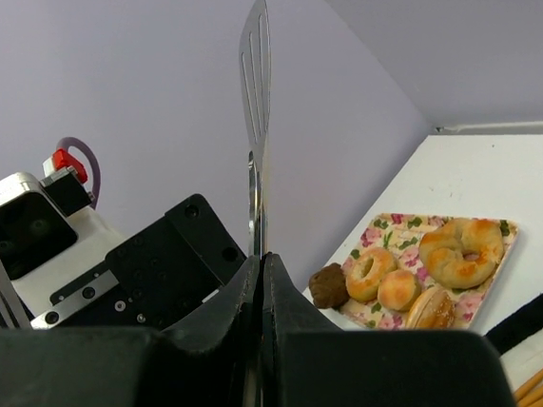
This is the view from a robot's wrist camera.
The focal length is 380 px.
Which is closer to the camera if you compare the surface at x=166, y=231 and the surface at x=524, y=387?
surface at x=166, y=231
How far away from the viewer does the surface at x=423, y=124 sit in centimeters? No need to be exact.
83
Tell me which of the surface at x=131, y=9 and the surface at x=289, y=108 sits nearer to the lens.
surface at x=131, y=9
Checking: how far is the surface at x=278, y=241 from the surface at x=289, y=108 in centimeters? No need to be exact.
27
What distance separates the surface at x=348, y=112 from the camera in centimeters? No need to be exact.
78
